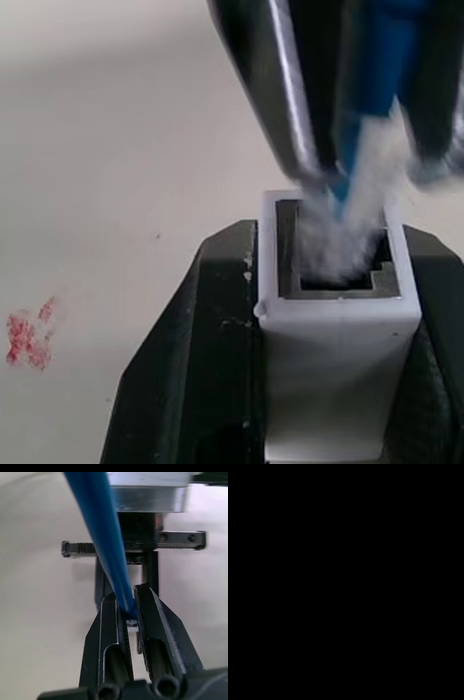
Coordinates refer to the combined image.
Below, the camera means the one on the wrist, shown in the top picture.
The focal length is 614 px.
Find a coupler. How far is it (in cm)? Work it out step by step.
Location: (331, 356)
Edges: (259, 325), (414, 332)
Size in pixels = sqrt((414 - 259)^2 + (332 - 325)^2) = 155 px
True size: about 1.8 cm
Depth = focal length * true size / size in pixels = 614 * 1.8 / 155 = 7.1 cm
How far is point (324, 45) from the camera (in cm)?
5.7
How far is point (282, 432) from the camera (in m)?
0.080
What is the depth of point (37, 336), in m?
0.109
